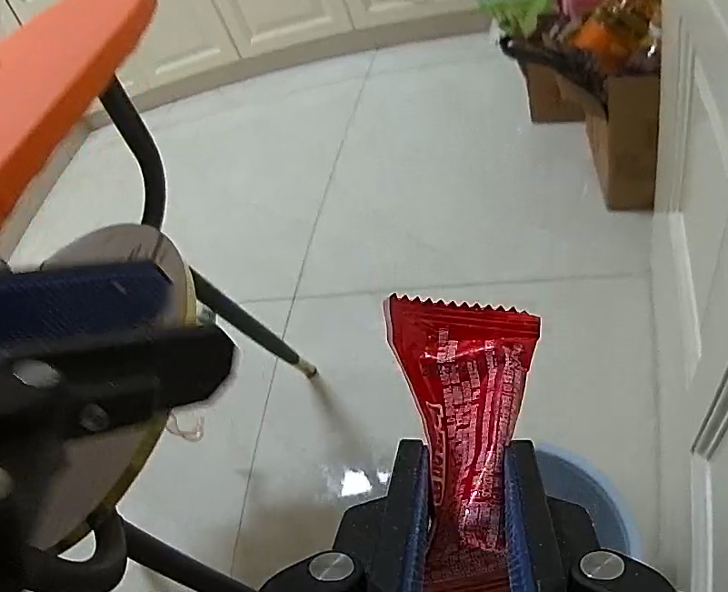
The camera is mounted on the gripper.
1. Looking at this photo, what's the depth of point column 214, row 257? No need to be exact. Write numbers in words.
one hundred fifteen centimetres
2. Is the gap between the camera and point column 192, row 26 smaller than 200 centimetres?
yep
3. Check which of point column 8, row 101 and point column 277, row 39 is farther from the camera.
point column 277, row 39
